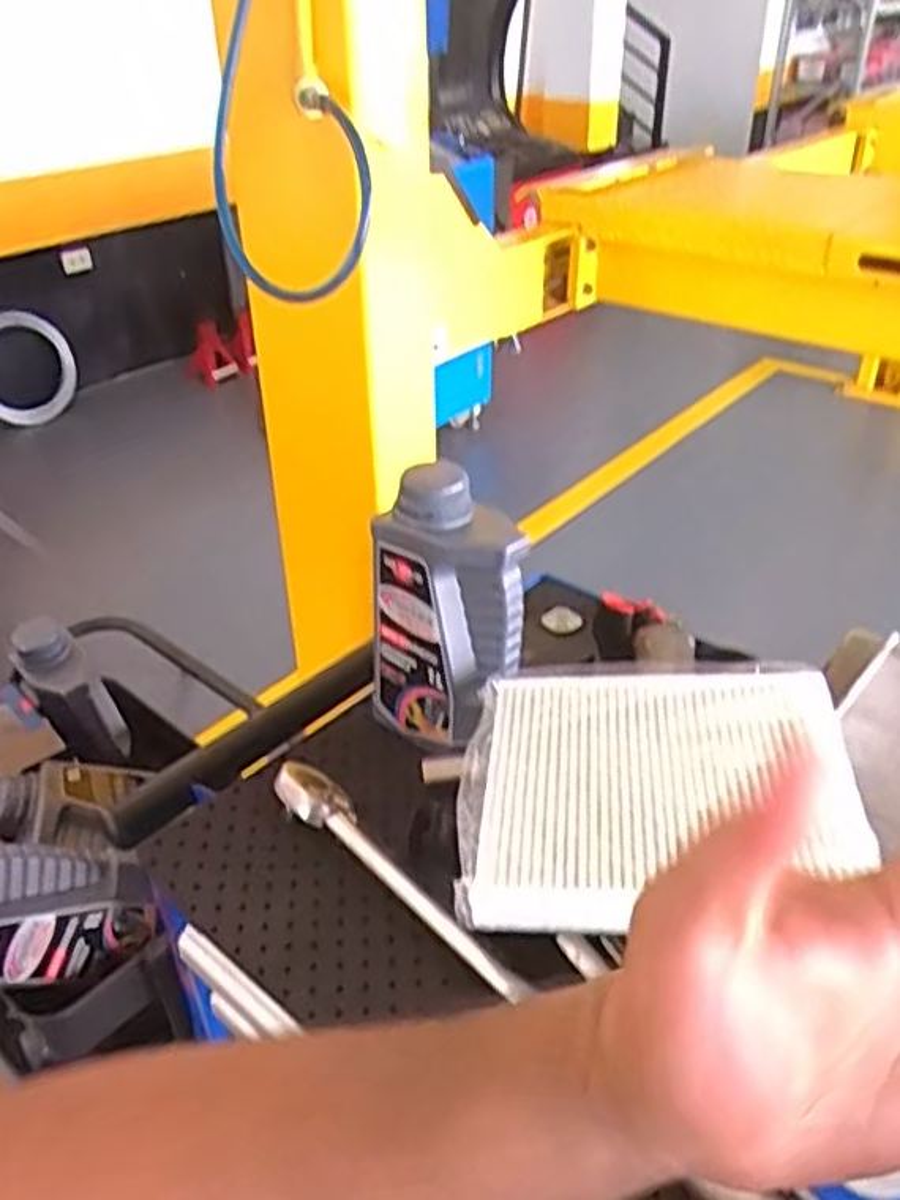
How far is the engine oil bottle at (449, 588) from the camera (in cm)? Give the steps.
Endpoints: (449, 460), (449, 747)
True size ≈ 20.3 cm
Size in the image = 747 − 460 = 287 px
Focal length ≈ 940 px
Depth = focal length × true size / size in the image = 940 × 20.3 / 287 = 66.5 cm
